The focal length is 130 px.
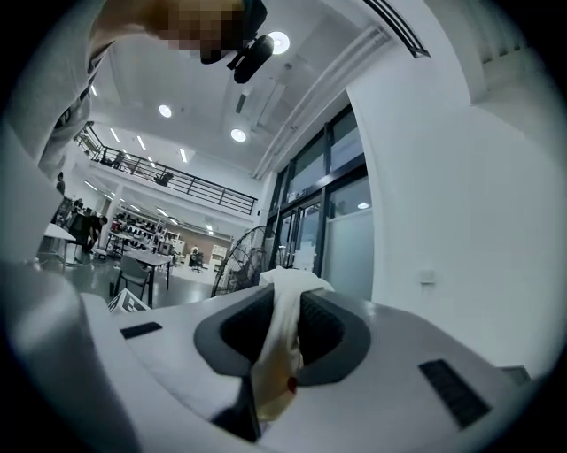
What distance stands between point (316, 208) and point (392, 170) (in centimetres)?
151.1

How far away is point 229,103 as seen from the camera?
10.543ft

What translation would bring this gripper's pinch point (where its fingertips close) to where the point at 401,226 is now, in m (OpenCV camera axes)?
(0.823, -0.003, 0.672)

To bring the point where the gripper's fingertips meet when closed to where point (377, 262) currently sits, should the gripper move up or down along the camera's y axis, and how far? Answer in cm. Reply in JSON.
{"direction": "down", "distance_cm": 26.2}

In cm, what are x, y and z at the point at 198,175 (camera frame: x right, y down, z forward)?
(-348.9, -175.5, 461.4)

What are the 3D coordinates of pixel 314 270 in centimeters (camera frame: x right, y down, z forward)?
(40.3, 73.4, 186.2)

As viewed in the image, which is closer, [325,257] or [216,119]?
[325,257]

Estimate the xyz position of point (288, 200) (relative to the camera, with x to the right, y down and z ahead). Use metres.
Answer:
(0.056, -0.537, 3.646)

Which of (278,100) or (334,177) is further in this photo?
(278,100)

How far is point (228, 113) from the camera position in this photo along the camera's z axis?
351.4 centimetres

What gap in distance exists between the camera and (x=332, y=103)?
2.383 meters

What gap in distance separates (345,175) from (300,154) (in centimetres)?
261.5

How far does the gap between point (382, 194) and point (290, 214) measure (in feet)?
7.948

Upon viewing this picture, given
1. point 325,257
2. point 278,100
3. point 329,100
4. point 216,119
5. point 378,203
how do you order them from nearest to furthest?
point 378,203 → point 325,257 → point 329,100 → point 278,100 → point 216,119

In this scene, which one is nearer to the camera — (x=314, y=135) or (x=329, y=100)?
(x=329, y=100)

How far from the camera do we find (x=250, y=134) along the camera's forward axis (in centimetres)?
424.0

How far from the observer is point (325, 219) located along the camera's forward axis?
80.03 inches

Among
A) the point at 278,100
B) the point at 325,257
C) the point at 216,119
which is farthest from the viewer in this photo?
the point at 216,119

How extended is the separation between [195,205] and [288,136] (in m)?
4.045

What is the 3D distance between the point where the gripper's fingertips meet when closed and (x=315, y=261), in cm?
190.6

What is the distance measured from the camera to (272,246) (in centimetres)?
346.0

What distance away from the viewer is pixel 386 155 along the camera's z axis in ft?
3.294

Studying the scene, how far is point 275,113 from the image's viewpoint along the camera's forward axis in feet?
11.393

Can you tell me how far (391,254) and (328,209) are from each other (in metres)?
1.366

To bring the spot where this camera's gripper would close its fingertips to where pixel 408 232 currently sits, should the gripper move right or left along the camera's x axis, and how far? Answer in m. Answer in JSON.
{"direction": "right", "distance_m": 0.839}

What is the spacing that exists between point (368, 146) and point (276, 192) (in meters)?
3.842

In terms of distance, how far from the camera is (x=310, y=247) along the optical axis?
2184mm
